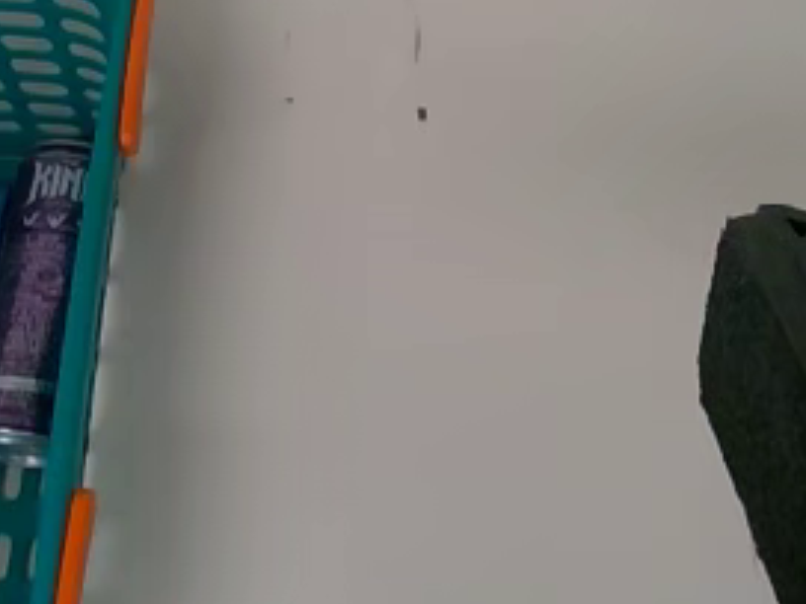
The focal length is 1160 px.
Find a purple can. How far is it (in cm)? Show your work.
Position in the image: (31, 306)
Endpoints: (1, 454), (48, 149)
Apparent size = √((48 − 1)² + (454 − 149)²) = 309 px
True size ≈ 15.2 cm
Depth = focal length × true size / apparent size = 1160 × 15.2 / 309 = 57.1 cm
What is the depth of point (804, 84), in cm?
51.0
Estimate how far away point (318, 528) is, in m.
0.423
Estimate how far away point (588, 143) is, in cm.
49.7
